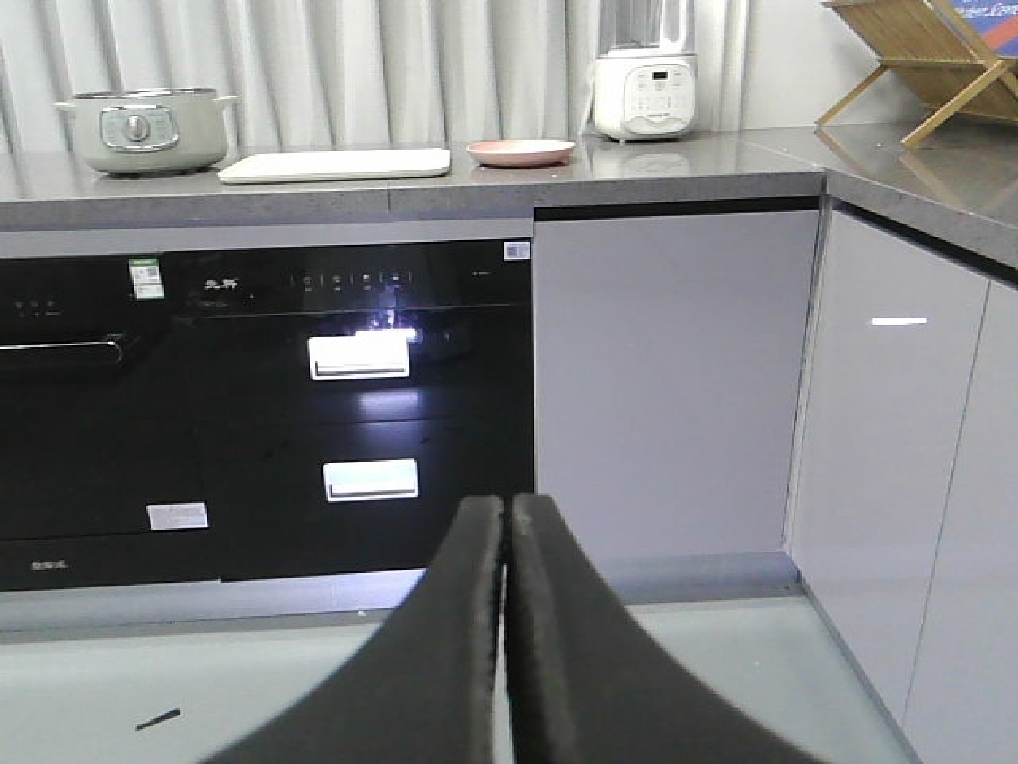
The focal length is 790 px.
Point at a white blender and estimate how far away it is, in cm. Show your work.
Pixel: (644, 67)
Edge pixels: (595, 70), (695, 70)
Size in pixels = 695 - 595 = 100 px
Actual size: about 20.3 cm
Depth = focal length * actual size / size in pixels = 790 * 20.3 / 100 = 160.4 cm
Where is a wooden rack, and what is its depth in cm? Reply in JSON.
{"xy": [920, 40], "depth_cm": 148.6}
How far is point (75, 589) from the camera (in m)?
1.479
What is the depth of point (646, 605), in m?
1.533
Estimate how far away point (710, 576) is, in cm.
153.8
